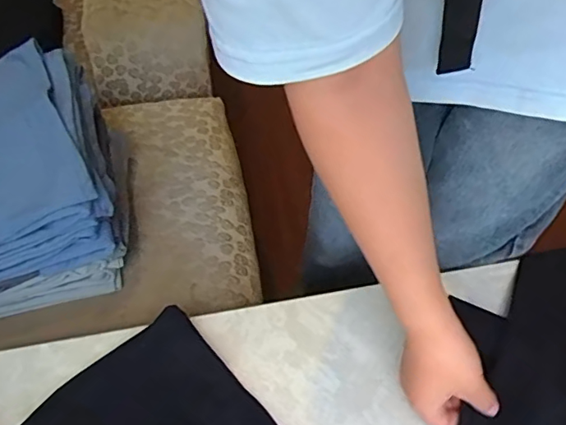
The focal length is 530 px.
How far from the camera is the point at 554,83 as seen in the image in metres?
0.40

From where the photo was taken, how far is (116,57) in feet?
2.76

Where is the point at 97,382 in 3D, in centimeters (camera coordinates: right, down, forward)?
(-17.5, 16.0, 49.0)

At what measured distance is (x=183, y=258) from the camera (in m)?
0.65

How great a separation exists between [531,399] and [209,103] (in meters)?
0.63

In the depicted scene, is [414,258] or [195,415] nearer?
[414,258]

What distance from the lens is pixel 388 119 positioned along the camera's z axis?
12.64 inches

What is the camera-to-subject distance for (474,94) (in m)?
0.42

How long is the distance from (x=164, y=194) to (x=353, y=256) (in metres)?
0.27

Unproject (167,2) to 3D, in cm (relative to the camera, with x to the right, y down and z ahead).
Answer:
(-19.4, -35.0, 88.0)

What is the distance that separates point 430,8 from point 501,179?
19.5 cm

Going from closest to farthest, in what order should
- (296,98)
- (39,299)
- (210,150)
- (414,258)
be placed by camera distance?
1. (296,98)
2. (414,258)
3. (39,299)
4. (210,150)

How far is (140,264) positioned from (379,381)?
1.052 ft

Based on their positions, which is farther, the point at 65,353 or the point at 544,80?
the point at 65,353

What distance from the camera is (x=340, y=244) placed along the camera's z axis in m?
0.62

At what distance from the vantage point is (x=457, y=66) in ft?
1.31

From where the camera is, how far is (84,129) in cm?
59.5

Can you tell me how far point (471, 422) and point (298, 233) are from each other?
0.83 metres

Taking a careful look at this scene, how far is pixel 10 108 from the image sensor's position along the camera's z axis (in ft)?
1.94

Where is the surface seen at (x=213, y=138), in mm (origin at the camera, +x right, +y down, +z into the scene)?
(-107, -113, 805)

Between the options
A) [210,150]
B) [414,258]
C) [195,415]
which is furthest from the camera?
[210,150]

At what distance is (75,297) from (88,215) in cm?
13.3

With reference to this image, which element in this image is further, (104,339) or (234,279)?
(234,279)
